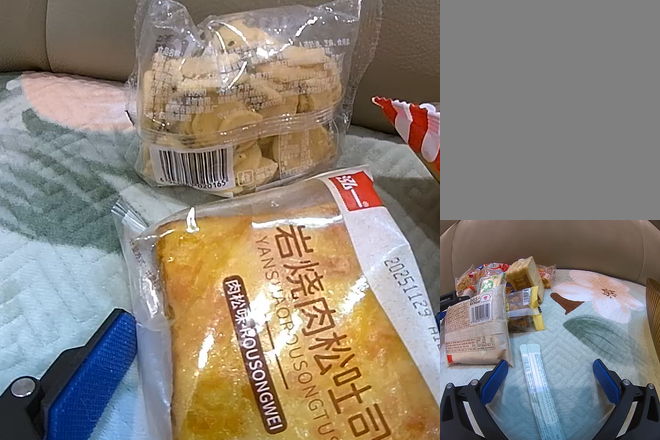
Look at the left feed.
How far back from the lens is the point at 413,232?
15.1 cm.

Depth estimate for the golden toast packet at pixel 310,393, please.
7.6 cm.

As seen in the photo, which lies farther from the camera: the point at 209,119 or the point at 408,225?
The point at 408,225.

In three-dimensional space, how far apart are the point at 209,119 and the golden toast packet at pixel 310,393?
8.6 cm.

Of the point at 218,408 and the point at 24,45, which lies nearer to the camera?
The point at 218,408.

Calculate the distance from the point at 279,257 to the point at 218,408.
4.2 cm.

How far does the point at 173,358 lie from the point of view of this shot?
9.0 cm.

Where along the depth axis is the point at 279,257, counting from the camera?
9.3 cm.

